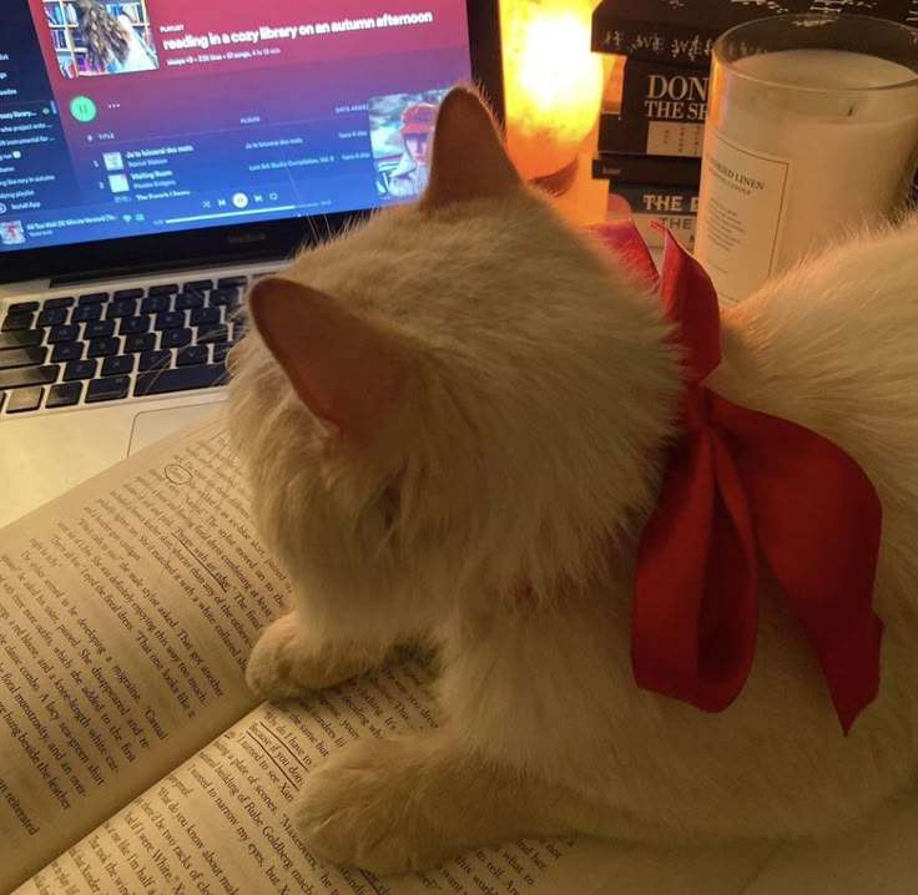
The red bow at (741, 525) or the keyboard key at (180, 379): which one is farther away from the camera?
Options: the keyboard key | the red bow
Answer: the keyboard key
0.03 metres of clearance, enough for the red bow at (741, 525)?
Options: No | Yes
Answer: No
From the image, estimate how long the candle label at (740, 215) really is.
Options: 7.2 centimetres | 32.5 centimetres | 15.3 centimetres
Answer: 7.2 centimetres
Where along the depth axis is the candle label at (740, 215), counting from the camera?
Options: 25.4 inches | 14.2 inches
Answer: 25.4 inches
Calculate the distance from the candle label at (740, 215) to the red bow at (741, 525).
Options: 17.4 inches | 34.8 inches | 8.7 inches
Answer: 8.7 inches
